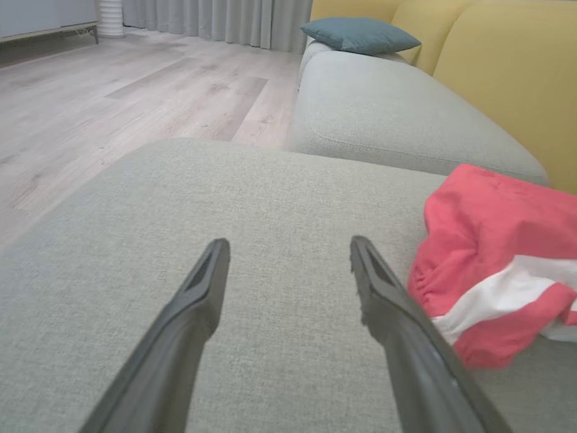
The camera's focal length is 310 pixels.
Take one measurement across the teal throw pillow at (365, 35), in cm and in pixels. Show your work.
Actual size ≈ 65.2 cm
Endpoints: (301, 26), (421, 44)
Size in the image = √((421 − 301)² + (44 − 26)²) = 121 px
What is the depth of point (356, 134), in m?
0.62
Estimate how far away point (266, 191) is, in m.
0.34
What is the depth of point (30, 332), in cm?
19.2
